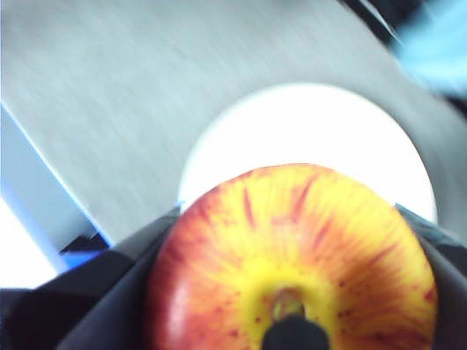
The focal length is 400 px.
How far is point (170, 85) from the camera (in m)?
0.362
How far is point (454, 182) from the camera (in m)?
0.344
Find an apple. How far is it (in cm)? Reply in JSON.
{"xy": [286, 240], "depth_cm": 8.6}
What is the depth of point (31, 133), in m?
0.358
